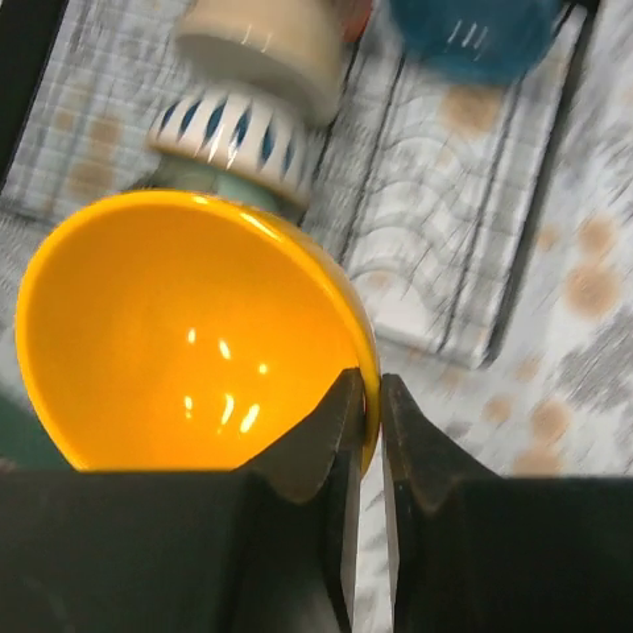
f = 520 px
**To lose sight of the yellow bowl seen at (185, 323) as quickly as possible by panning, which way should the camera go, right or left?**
Right

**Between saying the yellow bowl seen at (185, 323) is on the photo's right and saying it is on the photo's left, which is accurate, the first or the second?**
The second

